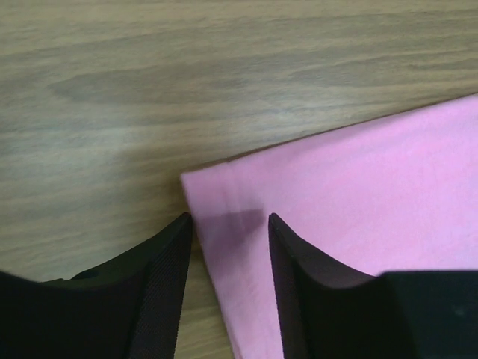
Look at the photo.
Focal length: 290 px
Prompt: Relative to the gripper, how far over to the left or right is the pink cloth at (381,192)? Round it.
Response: Right by 0.09 meters

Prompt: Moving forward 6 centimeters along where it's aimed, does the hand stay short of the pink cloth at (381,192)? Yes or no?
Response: No

